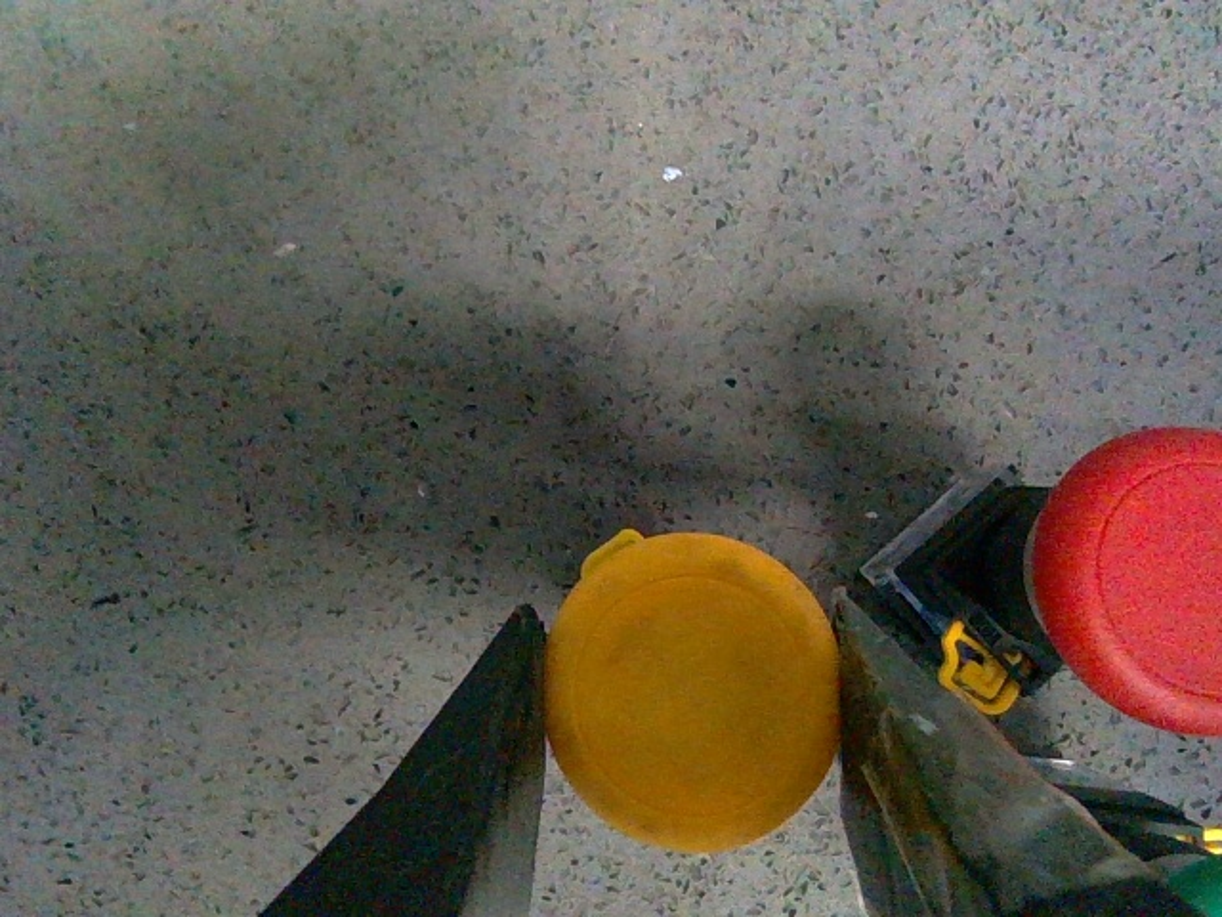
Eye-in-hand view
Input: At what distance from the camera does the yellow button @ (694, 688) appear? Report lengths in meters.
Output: Roughly 0.092 m.
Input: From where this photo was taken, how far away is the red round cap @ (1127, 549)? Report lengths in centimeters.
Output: 9.3 cm, roughly.
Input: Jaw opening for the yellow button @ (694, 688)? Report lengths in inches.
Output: 1.4 in wide.
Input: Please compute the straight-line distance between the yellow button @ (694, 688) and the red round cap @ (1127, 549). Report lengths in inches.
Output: roughly 2.2 in
